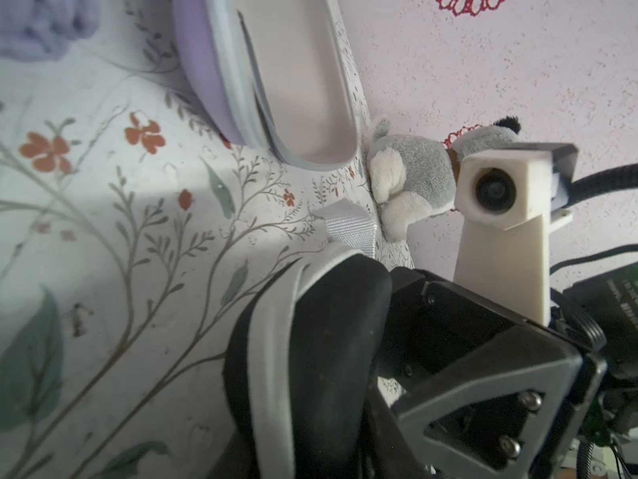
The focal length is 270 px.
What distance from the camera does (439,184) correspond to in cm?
39.4

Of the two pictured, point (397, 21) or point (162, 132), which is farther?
point (397, 21)

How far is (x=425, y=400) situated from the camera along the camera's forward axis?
0.296 ft

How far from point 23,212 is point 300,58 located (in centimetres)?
21.9

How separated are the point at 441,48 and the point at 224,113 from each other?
0.587 metres

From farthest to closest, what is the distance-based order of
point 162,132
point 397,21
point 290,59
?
point 397,21, point 290,59, point 162,132

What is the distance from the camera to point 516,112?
0.500 metres

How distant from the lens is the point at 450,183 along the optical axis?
0.391 metres

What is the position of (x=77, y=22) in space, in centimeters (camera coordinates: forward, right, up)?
(9.3, -8.3, 7.0)

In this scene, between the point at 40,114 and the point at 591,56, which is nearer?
the point at 40,114

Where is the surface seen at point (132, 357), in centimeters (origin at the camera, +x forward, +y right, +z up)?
(8.5, -5.9, -3.5)

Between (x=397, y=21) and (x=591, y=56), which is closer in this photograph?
(x=591, y=56)

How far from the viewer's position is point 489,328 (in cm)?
11.8

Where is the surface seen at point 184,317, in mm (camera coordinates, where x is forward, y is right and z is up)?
(102, -51, -28)

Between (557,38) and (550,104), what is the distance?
100mm

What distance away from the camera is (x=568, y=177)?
11.3cm

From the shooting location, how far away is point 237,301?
12.5cm

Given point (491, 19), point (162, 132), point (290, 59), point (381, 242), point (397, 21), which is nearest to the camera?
point (162, 132)

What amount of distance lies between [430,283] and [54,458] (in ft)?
0.487

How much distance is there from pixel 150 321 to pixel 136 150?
5.9cm

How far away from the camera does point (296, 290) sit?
0.078 m

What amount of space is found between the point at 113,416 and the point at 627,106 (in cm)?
72.5

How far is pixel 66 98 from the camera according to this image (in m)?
0.085
